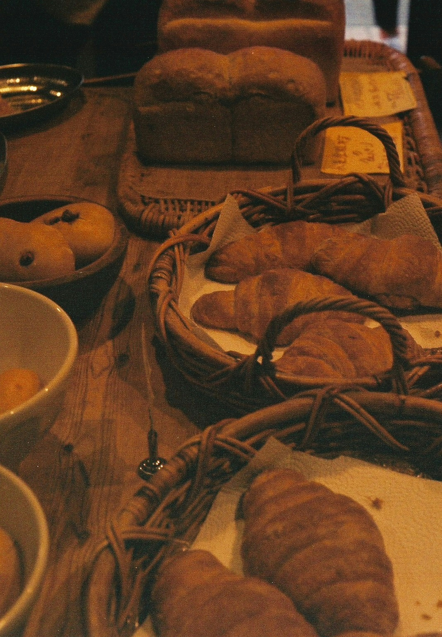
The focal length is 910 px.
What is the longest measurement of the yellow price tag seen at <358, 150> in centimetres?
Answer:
8.6 centimeters
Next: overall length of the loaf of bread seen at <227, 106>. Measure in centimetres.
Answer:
20.3 centimeters
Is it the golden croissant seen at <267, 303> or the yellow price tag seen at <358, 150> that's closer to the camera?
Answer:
the golden croissant
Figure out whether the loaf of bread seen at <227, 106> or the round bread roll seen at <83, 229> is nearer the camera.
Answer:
the round bread roll
